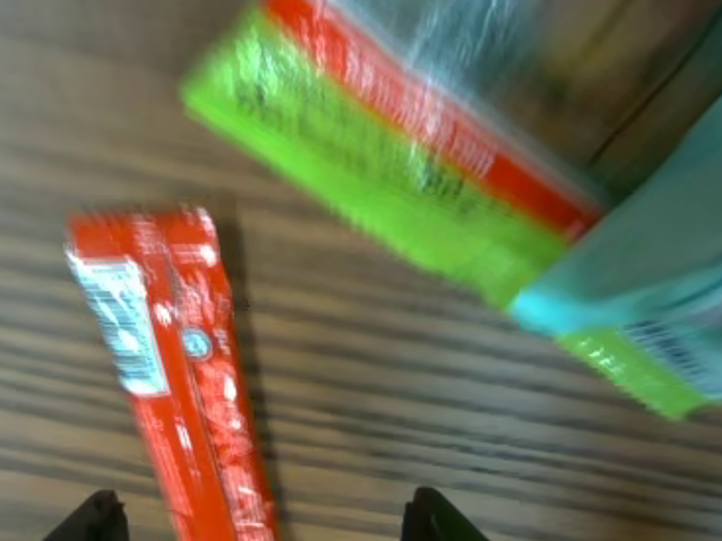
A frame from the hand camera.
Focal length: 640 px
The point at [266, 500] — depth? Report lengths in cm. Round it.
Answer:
Around 17 cm.
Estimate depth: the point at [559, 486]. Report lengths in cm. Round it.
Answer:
Around 19 cm.
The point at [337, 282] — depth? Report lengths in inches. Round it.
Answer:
Around 6 in.
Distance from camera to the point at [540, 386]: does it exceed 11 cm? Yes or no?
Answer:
Yes.
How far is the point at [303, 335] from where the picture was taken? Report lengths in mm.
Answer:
Around 156 mm.
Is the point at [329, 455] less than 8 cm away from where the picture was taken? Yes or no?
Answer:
No.
